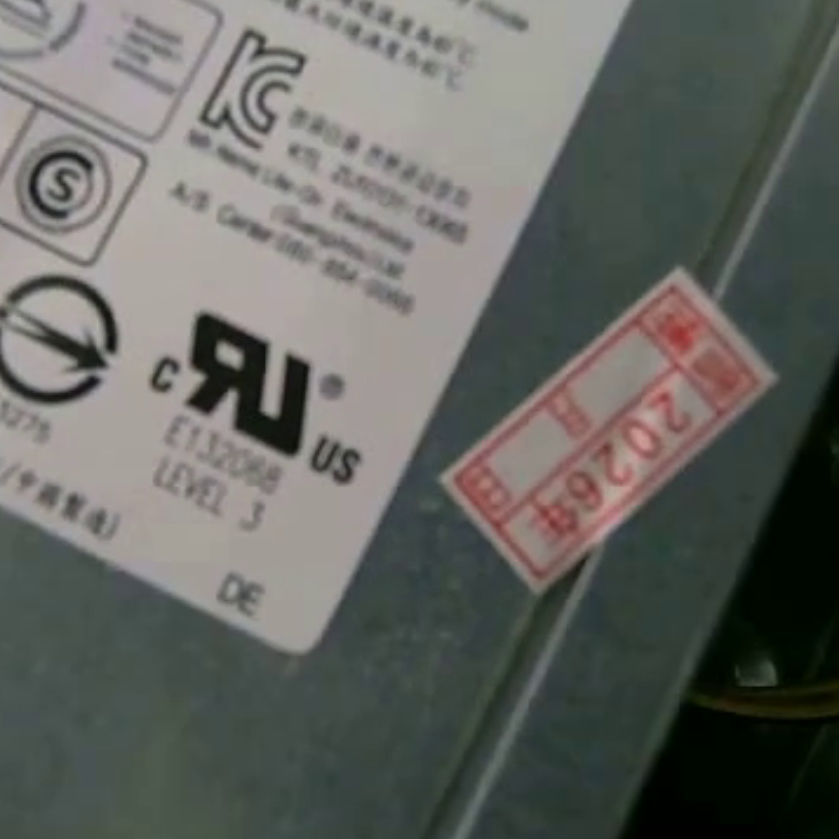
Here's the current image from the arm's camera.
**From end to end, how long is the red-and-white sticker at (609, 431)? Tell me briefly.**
Approximately 1.5 centimeters.

